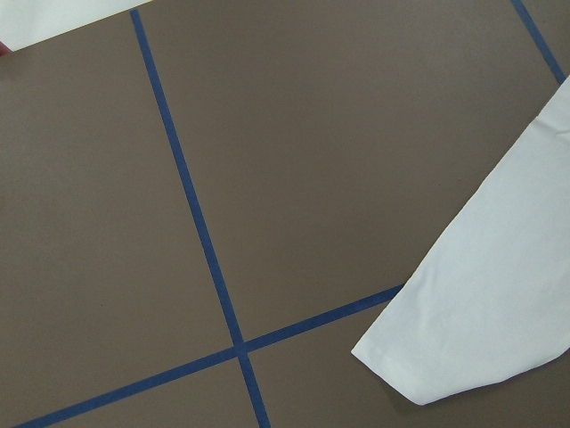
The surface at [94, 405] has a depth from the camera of 0.387 meters.
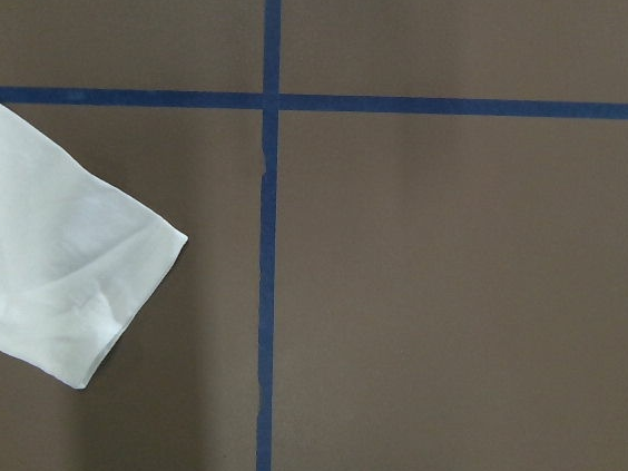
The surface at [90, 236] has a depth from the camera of 0.326 meters.
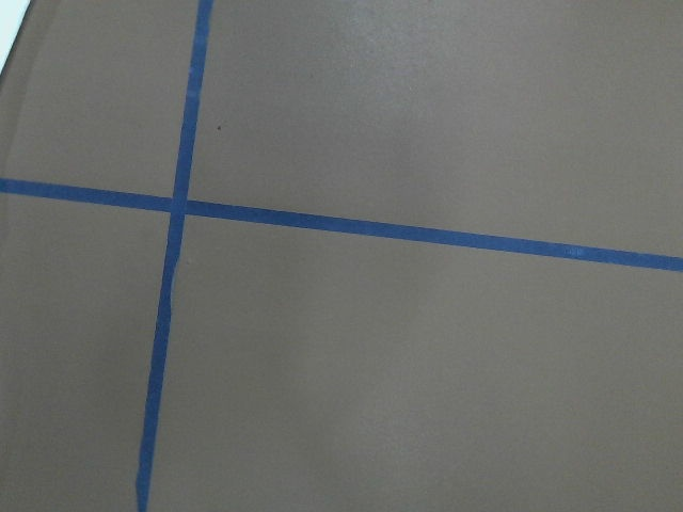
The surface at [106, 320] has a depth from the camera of 0.336 meters.
